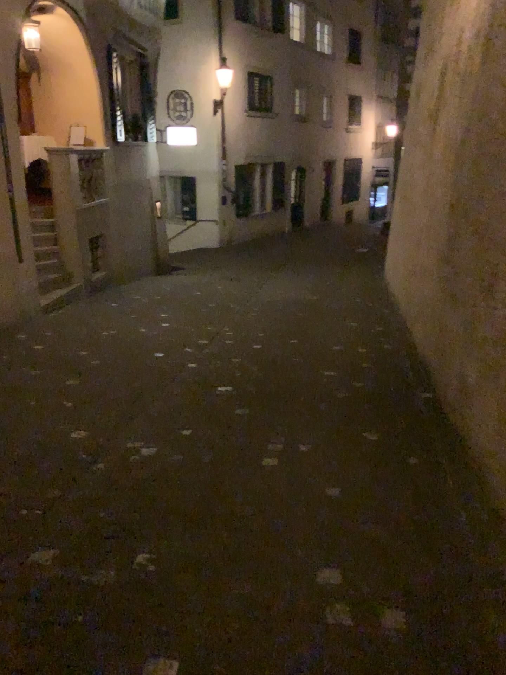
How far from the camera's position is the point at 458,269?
3471mm

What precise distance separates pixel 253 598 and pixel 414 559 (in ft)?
2.23

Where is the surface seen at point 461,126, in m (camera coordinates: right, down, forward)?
(1.46, -1.42, 3.88)

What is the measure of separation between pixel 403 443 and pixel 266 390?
52.6 inches

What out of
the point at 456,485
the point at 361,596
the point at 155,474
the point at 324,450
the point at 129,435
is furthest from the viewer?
the point at 129,435

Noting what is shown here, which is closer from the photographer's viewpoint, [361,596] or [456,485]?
[361,596]

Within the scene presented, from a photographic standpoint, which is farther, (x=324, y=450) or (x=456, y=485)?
(x=324, y=450)

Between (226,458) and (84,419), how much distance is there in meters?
1.17

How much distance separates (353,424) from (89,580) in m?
2.06

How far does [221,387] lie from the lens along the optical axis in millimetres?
4480

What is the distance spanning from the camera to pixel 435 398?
13.3 feet

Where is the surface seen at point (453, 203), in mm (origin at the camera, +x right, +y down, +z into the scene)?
(1399, -882, 3865)

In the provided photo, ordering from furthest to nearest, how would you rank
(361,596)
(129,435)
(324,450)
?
(129,435) → (324,450) → (361,596)

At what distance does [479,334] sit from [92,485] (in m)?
2.15

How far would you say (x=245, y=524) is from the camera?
8.10ft

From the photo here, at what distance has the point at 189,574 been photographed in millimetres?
2119

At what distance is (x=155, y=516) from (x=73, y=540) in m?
0.37

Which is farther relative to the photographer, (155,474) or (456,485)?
(155,474)

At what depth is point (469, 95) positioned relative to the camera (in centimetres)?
368

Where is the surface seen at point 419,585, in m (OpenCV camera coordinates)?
(0.61, 0.94, 2.05)

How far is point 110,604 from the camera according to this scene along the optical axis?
1958mm

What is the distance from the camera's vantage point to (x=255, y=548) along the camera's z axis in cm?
229

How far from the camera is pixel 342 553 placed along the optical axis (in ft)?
7.38
